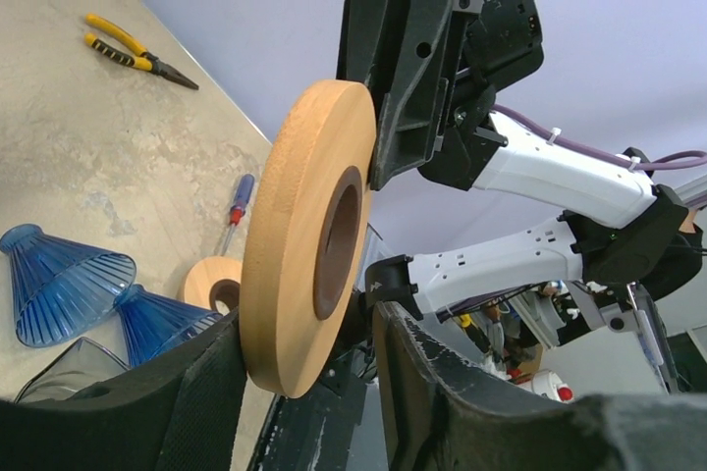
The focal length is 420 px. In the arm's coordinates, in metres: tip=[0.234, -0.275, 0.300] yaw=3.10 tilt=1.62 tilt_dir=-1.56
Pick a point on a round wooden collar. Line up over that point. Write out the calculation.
Round wooden collar: at (308, 223)
Going straight down, the gripper lands at: (319, 308)
Gap right in the picture: about -0.030 m
Gap up in the picture: about 0.000 m
Picture right, in the arm's axes = (cos(yaw), sin(yaw)) = (cos(3.10), sin(3.10)) = (-0.999, 0.042)
Picture up, in the arm's axes = (-sin(yaw), cos(yaw)) = (-0.042, -0.999)
Move = gap right * picture right + gap up * picture up = -0.030 * (-0.999, 0.042) + 0.000 * (-0.042, -0.999) = (0.030, -0.001) m
Goal = tip + move = (0.234, -0.275) + (0.030, -0.001) = (0.264, -0.276) m
Length of the move = sqrt(0.030^2 + (-0.001)^2) = 0.030 m
Lined up already (within 0.02 m)? 0.030 >= 0.02, so no
